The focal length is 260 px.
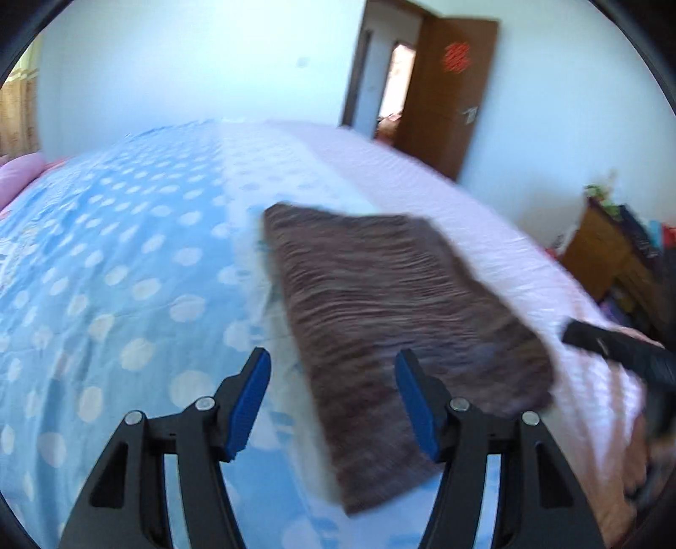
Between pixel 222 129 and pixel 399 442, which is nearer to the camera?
pixel 399 442

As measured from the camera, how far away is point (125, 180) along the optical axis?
377mm

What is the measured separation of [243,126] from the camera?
835 millimetres

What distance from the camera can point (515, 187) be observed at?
1.56m

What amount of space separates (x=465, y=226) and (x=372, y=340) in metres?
0.38

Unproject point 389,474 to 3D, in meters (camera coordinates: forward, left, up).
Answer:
(0.114, -0.033, -0.103)

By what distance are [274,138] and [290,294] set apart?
0.68 m

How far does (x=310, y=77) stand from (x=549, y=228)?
2238 mm

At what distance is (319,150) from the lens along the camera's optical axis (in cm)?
63.9

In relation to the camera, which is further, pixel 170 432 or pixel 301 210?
pixel 301 210

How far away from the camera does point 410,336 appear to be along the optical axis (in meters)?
0.18

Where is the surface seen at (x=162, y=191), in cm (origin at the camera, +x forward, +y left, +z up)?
(34.8, 28.0, 16.4)

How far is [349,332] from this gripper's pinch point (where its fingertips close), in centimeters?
4.4

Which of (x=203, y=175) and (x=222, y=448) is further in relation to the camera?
(x=203, y=175)

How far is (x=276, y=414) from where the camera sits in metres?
0.15

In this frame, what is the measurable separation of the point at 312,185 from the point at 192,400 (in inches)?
15.11

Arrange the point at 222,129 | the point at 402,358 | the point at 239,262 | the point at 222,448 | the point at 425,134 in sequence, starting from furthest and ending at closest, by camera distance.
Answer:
the point at 425,134, the point at 222,129, the point at 239,262, the point at 402,358, the point at 222,448

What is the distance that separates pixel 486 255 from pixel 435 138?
232.2cm

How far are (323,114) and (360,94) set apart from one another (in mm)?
2035

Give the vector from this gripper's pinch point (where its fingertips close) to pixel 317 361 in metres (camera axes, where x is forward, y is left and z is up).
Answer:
(0.026, 0.008, -0.010)

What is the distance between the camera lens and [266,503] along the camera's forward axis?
0.10 m

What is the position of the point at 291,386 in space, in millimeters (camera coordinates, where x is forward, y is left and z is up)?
(166, 26, -66)

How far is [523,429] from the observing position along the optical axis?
5.4 centimetres

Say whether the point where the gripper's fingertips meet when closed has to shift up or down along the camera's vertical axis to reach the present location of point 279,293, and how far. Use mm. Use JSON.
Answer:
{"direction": "up", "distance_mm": 30}

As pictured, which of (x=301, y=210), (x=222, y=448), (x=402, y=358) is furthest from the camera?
(x=301, y=210)

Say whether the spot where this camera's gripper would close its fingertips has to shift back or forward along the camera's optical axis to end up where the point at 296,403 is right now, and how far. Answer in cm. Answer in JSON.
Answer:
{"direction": "forward", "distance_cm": 2.5}

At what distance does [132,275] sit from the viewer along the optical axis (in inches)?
8.44
